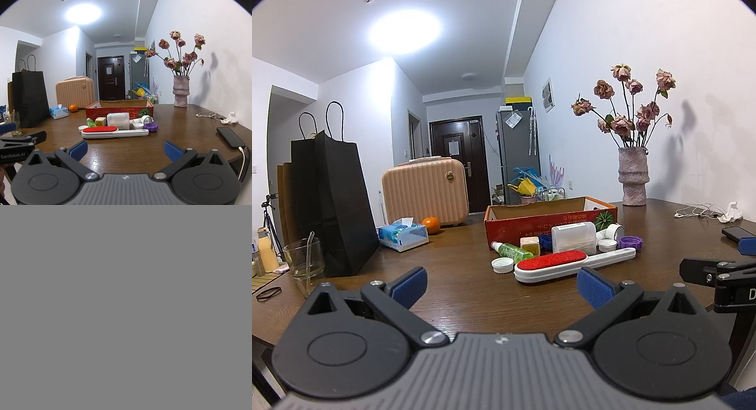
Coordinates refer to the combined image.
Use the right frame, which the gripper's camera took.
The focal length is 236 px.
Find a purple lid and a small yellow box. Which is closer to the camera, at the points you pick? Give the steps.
Purple lid: at (630, 243), depth ≈ 42.6 cm
Small yellow box: at (530, 244), depth ≈ 47.2 cm
Depths: 42.6 < 47.2
Closer to the camera: purple lid
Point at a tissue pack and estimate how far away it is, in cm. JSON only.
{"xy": [403, 235], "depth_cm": 58.8}
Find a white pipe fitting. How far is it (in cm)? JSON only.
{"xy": [611, 232], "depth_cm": 47.5}
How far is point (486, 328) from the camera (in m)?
0.26
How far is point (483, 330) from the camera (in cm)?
25.8
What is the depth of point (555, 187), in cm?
278.2
